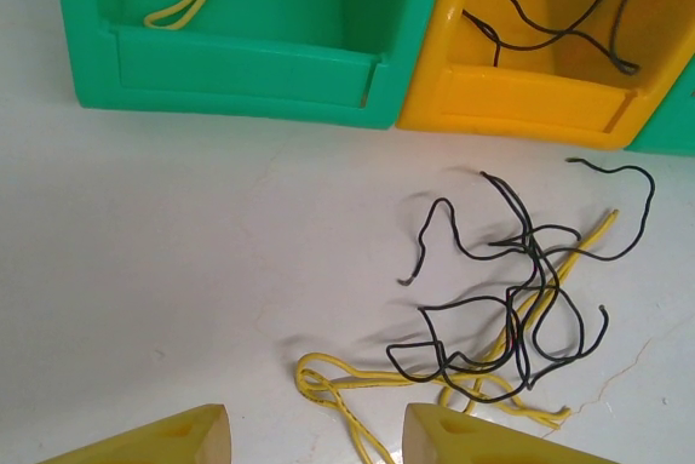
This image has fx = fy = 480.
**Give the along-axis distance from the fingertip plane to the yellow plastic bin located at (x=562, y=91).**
5.5 in

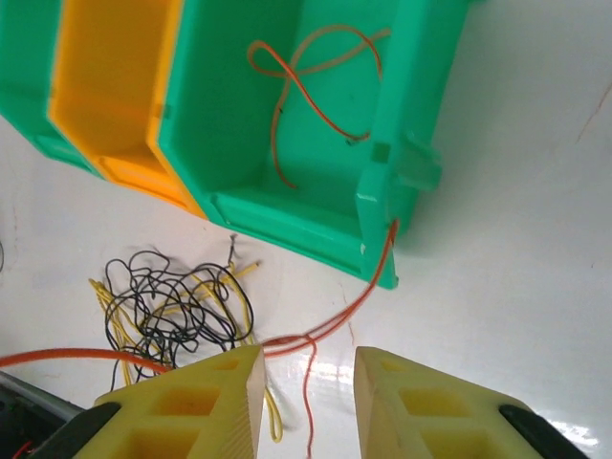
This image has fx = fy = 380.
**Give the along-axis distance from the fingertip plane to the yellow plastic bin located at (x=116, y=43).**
8.8 in

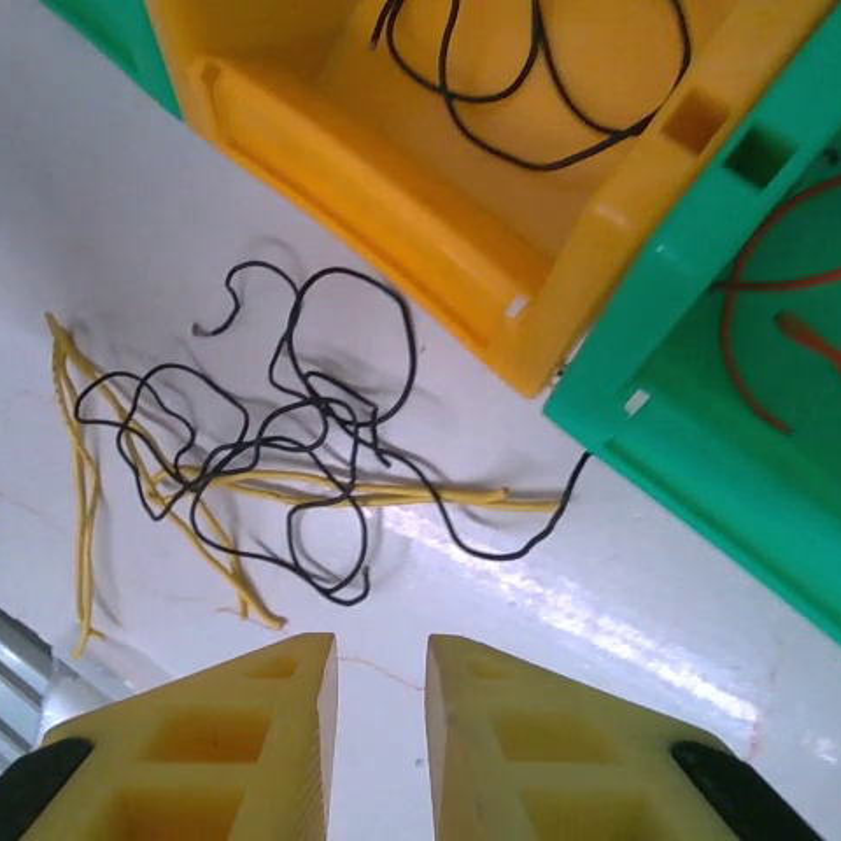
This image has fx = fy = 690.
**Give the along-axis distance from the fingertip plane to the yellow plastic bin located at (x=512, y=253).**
3.3 in

